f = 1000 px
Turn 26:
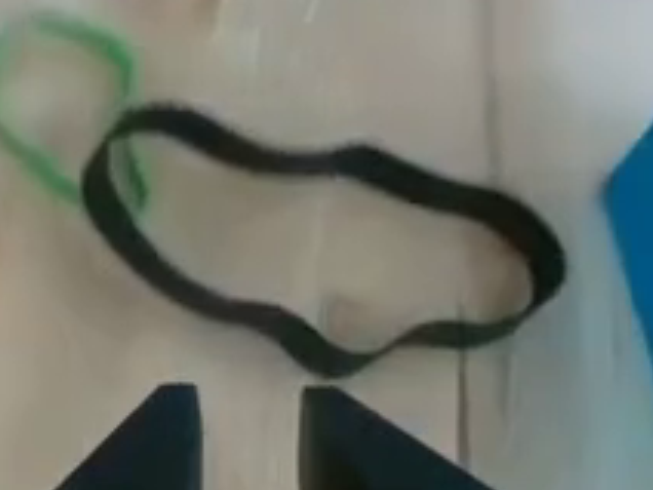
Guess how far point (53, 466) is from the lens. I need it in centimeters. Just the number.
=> 22.4
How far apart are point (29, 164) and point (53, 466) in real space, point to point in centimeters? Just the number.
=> 8.4
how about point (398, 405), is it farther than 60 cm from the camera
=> No
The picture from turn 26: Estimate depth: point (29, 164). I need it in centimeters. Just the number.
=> 26.2
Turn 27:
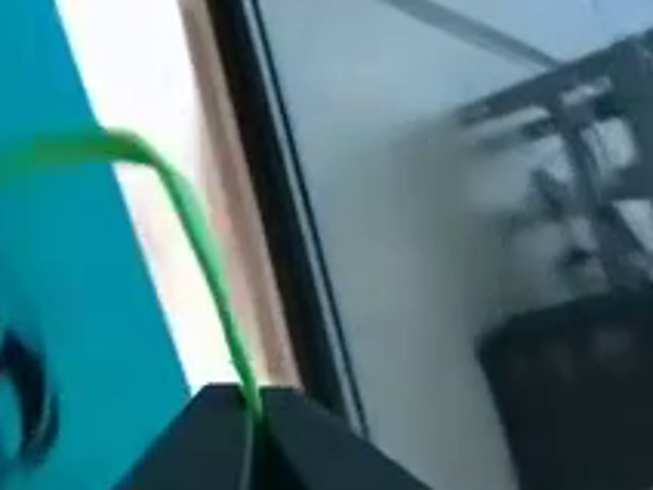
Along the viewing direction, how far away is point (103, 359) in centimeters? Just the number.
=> 27.2
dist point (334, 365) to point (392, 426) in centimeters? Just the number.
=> 187.6
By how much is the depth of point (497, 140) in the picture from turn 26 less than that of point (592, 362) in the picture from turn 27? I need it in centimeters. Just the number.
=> 228.9
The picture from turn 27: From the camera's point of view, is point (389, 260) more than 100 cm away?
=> Yes
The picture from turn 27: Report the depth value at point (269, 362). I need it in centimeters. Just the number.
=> 42.3
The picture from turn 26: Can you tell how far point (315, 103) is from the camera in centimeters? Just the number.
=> 32.3
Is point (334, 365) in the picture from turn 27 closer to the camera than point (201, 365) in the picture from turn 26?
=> No
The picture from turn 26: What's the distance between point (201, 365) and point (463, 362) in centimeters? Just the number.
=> 8.1
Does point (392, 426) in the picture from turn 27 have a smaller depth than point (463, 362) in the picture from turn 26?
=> No
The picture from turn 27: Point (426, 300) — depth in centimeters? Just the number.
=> 261.0
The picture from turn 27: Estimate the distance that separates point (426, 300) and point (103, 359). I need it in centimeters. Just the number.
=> 236.1
